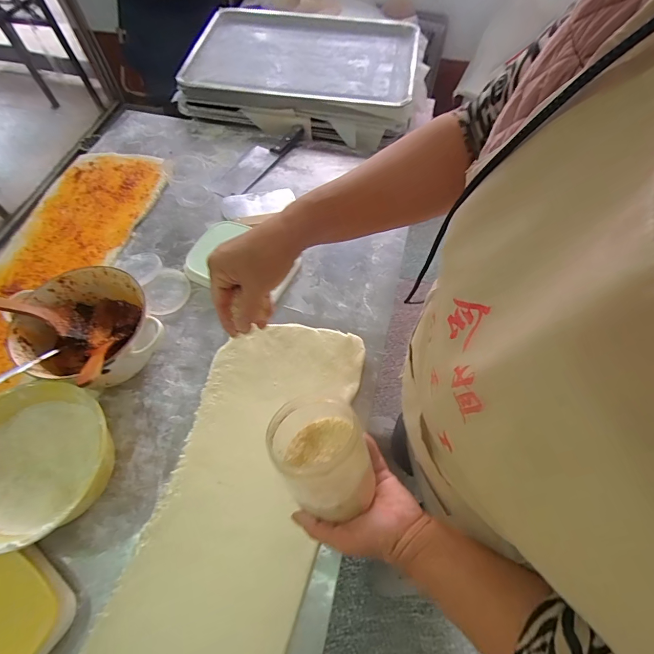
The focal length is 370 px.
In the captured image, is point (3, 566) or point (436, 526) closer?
point (436, 526)

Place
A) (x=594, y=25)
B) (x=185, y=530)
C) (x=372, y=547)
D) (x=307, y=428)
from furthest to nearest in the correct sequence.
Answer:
1. (x=185, y=530)
2. (x=307, y=428)
3. (x=372, y=547)
4. (x=594, y=25)

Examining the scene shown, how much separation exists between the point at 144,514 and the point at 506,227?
1.862ft

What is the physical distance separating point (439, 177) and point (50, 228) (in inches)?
31.20

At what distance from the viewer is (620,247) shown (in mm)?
137

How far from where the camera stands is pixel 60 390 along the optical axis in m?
0.528

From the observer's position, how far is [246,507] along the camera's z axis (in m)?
0.511

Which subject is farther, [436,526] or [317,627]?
[317,627]

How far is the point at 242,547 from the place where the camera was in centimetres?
49.4

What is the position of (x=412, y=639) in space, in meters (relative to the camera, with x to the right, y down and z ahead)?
(0.243, 0.892, 1.058)

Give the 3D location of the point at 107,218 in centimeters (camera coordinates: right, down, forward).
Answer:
(-46.4, -23.0, 78.6)

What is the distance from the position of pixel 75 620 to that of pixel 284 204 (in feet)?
2.496

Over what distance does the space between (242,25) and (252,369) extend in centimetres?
107.6

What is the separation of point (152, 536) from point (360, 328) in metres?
0.437

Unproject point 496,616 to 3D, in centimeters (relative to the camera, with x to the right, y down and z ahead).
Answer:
(14.0, 24.0, 30.7)

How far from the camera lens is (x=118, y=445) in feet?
1.850

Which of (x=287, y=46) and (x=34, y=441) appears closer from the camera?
(x=34, y=441)

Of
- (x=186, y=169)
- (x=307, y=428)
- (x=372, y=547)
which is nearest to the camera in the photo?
(x=372, y=547)

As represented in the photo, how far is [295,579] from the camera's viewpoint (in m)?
0.479

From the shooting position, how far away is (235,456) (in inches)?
21.58

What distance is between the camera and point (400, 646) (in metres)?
1.051

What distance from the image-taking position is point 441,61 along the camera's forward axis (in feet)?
5.740

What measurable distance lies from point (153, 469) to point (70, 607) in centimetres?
17.6
